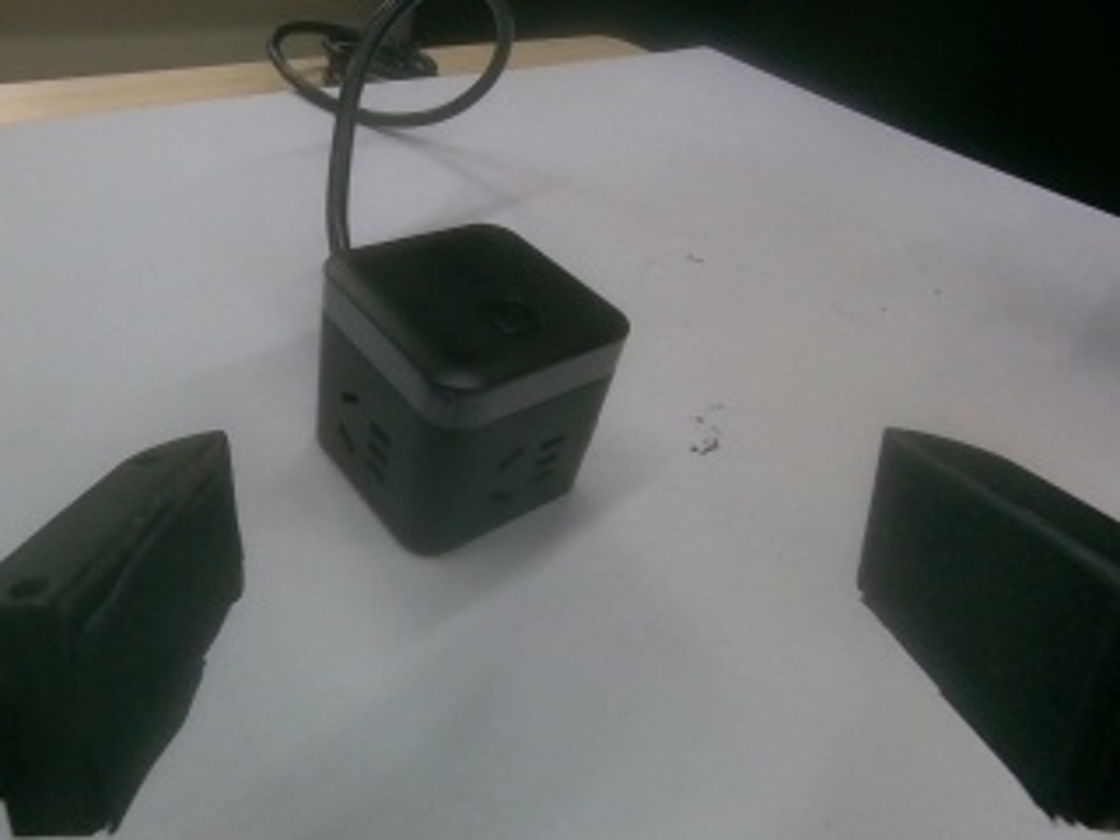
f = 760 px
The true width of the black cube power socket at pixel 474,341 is 7.4 centimeters.
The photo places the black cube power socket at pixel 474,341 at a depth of 16.9 centimeters.
